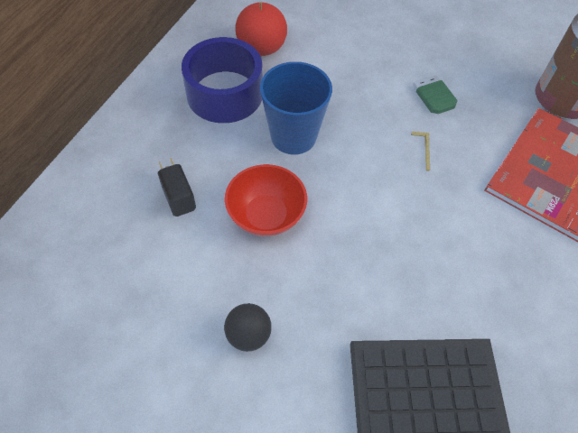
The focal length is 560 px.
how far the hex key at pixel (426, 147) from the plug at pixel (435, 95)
7.9cm
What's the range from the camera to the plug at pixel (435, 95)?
68.7cm
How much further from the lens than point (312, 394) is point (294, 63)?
10.2cm
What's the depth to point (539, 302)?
55.9cm
